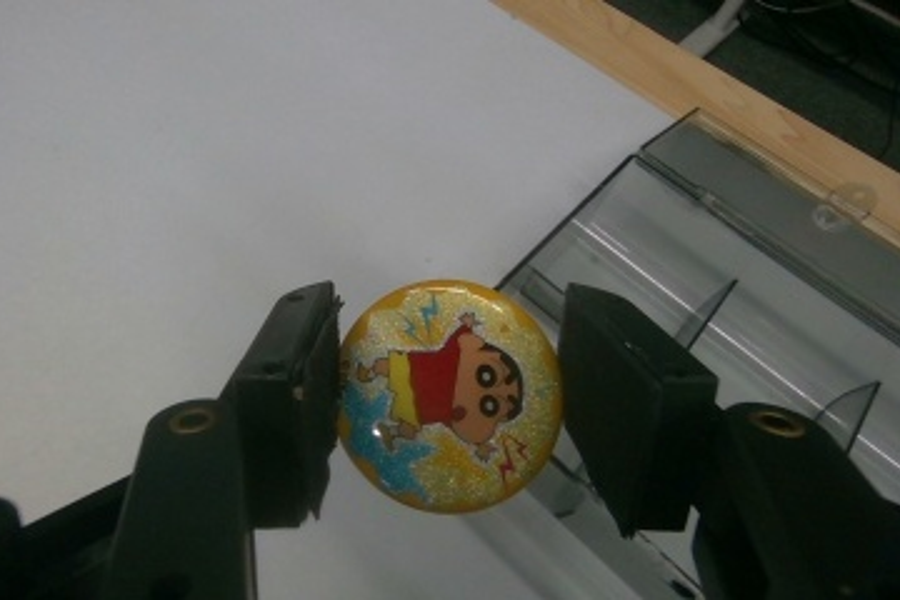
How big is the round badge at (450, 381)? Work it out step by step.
Physical size ≈ 3.7 cm
Edge pixels: (450, 281), (450, 511)
Apparent size = 511 − 281 = 230 px
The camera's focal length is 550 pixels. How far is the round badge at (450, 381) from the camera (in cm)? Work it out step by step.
Distance = focal length × physical size / apparent size = 550 × 3.7 / 230 = 8.8 cm
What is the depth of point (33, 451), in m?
0.176
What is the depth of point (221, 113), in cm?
25.8
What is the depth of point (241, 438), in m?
0.070
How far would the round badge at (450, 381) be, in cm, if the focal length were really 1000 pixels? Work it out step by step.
Distance = focal length × physical size / apparent size = 1000 × 3.7 / 230 = 16.1 cm
